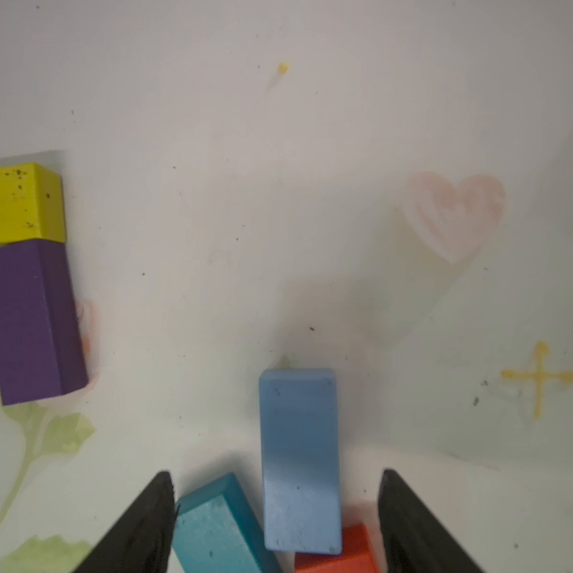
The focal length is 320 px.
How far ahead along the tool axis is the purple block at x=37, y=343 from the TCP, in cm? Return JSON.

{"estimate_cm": 4.6}

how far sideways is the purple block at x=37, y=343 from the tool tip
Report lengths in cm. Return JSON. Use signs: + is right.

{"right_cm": -9.8}

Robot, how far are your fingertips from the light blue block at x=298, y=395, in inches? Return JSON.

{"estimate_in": 1.2}

